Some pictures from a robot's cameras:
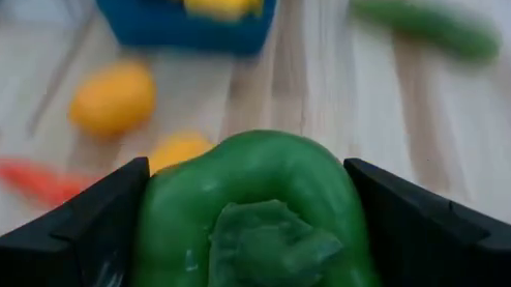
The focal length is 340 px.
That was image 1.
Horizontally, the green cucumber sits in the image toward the right.
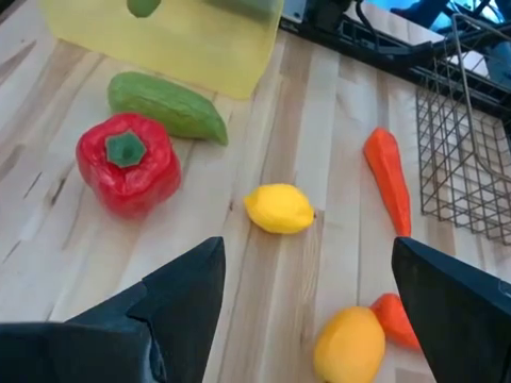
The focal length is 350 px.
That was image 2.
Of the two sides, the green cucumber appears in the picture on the left.
